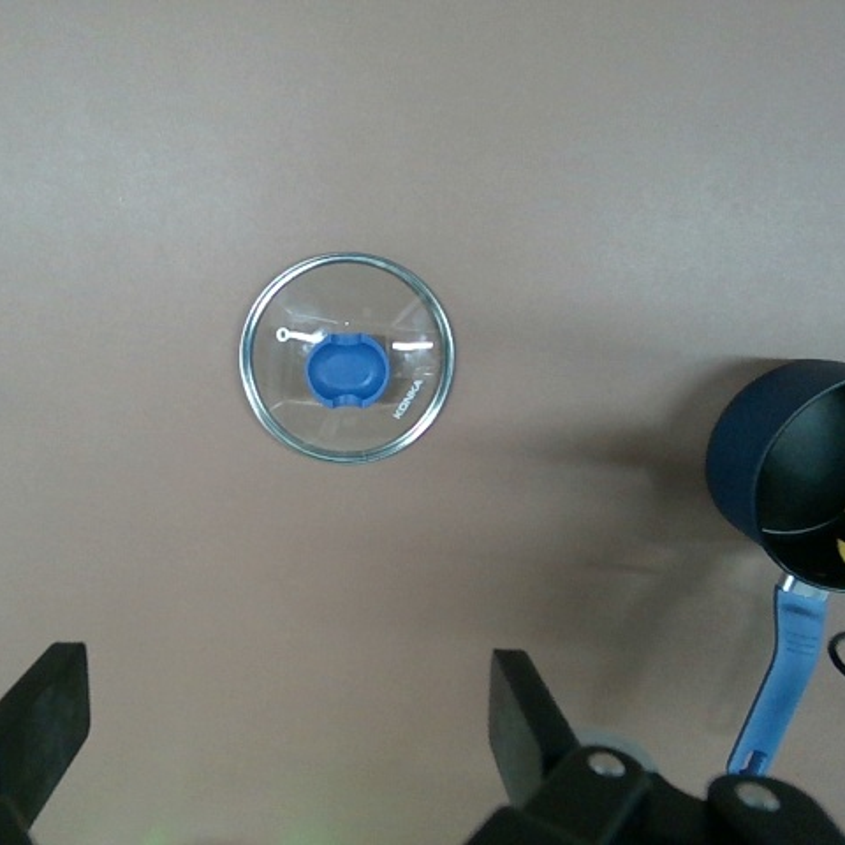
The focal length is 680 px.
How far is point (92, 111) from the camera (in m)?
0.518
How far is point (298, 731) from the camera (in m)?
0.648
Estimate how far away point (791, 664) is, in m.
0.515
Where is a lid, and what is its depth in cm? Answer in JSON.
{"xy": [345, 338], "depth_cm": 50.2}
